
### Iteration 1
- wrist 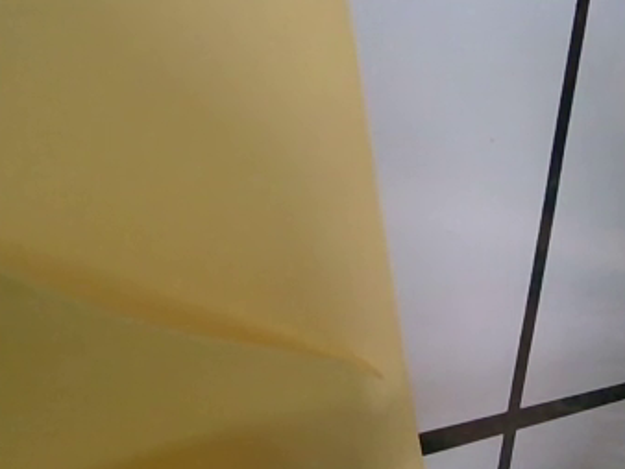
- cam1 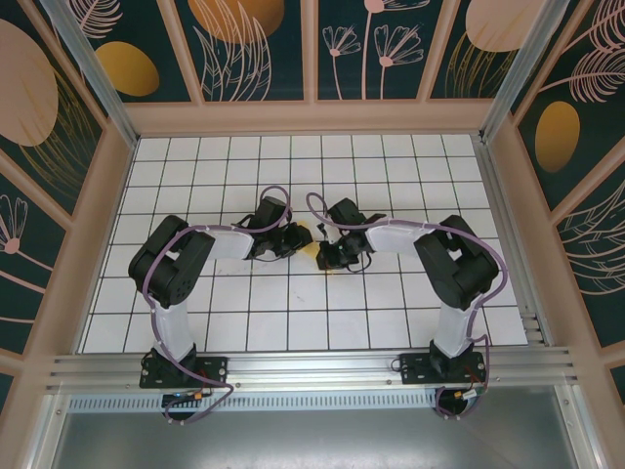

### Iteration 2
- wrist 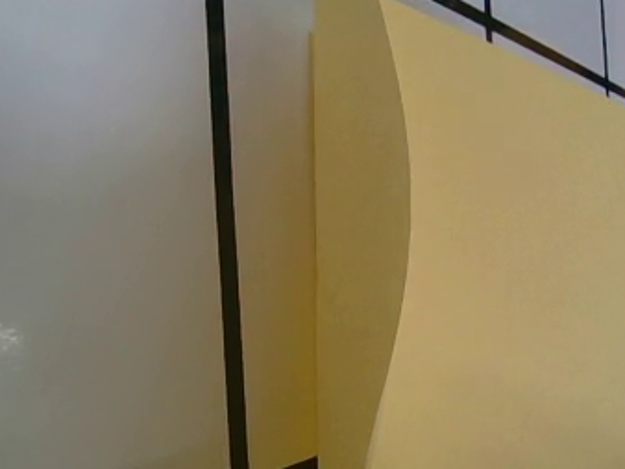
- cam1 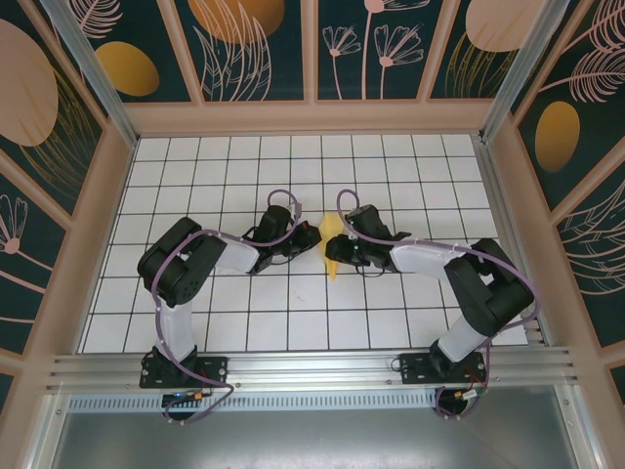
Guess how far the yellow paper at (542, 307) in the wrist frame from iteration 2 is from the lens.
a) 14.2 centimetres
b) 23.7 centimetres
a
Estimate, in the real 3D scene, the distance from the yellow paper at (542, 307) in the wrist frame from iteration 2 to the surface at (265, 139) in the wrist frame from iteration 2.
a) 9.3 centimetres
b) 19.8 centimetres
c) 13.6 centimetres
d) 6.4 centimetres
d
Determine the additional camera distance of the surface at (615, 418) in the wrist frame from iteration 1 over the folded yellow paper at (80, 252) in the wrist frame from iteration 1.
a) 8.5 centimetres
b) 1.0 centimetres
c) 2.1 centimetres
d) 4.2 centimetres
a
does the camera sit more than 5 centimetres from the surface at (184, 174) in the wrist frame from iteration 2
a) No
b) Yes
b
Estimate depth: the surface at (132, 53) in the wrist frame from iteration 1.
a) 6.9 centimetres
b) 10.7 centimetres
a
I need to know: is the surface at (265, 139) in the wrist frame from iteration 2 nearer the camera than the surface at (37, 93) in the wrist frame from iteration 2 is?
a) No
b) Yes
a
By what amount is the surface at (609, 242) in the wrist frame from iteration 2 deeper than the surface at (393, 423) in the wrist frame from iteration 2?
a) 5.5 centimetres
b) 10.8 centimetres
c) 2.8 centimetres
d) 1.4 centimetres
c
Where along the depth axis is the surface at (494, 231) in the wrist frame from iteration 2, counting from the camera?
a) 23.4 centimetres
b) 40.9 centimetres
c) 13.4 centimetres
c
